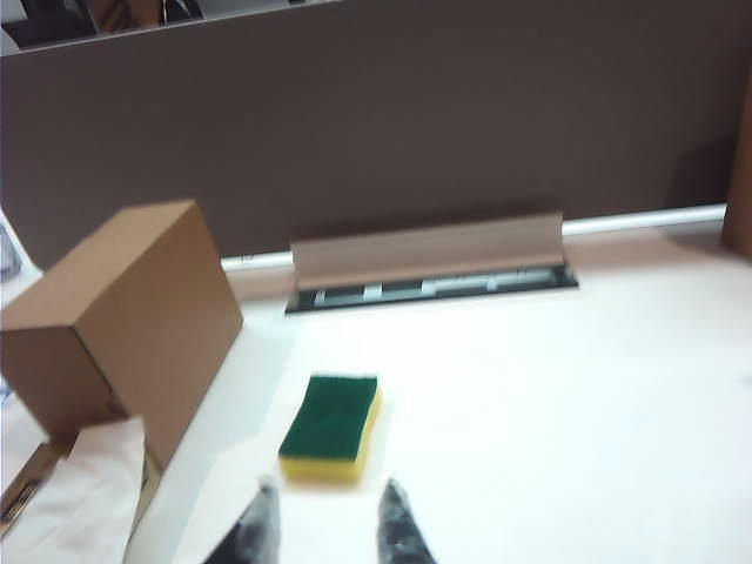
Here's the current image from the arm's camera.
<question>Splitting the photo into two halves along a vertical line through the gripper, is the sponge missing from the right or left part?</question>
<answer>right</answer>
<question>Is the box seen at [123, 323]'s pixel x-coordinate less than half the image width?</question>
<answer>yes</answer>
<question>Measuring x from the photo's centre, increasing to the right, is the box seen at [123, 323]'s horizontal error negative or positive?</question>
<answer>negative</answer>
